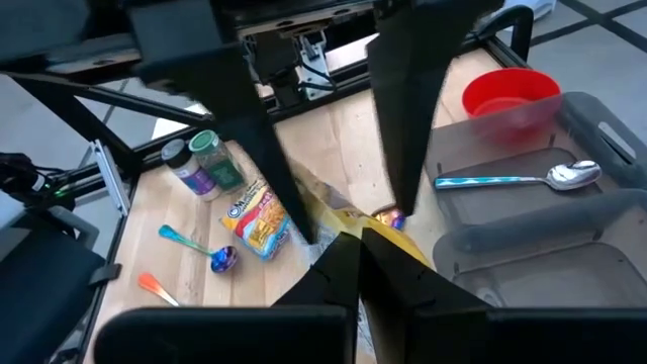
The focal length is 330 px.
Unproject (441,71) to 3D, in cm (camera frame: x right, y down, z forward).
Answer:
(3.9, -3.8, 10.9)

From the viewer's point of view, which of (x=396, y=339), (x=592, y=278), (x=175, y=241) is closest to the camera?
(x=396, y=339)

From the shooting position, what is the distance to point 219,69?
0.296 feet

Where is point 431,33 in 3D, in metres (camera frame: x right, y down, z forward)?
(0.032, -0.045, 0.098)

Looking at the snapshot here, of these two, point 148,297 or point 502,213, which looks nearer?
point 502,213

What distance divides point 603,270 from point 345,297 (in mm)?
383

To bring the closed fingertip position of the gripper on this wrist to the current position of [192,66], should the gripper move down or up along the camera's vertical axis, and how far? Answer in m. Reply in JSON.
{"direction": "up", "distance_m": 0.051}

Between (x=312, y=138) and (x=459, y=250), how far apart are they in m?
0.33

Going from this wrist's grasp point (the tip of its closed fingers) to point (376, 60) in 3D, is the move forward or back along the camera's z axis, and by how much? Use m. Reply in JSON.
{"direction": "forward", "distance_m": 0.018}

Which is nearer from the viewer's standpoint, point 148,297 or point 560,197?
point 560,197

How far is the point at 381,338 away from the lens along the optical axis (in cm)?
7.8

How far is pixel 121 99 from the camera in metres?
0.56

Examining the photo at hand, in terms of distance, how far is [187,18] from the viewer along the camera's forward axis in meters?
0.09

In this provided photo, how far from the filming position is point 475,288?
1.146ft

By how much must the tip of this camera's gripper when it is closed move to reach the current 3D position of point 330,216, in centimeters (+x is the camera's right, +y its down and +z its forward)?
(-0.9, -0.7, 0.3)

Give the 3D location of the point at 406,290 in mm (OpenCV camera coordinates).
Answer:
(16, 21, 63)

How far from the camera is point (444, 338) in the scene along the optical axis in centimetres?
4.5

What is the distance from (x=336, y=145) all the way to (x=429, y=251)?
0.24 m

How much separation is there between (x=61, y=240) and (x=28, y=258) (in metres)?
0.12

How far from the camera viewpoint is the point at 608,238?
330 millimetres

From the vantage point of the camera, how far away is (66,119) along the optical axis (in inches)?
22.33

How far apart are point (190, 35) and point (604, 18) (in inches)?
95.91

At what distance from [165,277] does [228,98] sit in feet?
1.58

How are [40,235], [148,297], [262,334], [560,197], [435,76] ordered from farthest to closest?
[40,235] → [148,297] → [560,197] → [435,76] → [262,334]

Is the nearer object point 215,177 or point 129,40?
point 129,40

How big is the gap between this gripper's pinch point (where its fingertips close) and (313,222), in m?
0.02

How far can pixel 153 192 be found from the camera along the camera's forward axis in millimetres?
635
